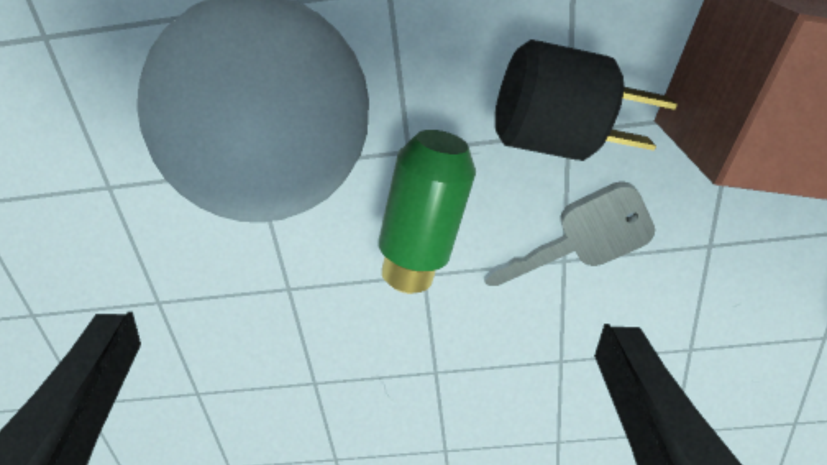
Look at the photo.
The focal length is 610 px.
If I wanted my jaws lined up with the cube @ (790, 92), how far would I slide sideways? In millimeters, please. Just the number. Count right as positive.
94

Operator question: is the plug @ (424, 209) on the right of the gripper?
yes

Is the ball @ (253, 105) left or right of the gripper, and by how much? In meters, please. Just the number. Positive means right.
-0.024

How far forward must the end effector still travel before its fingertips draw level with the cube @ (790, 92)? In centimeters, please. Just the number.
4.9

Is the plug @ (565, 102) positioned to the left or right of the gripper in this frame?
right

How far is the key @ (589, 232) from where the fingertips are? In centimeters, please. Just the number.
11.8

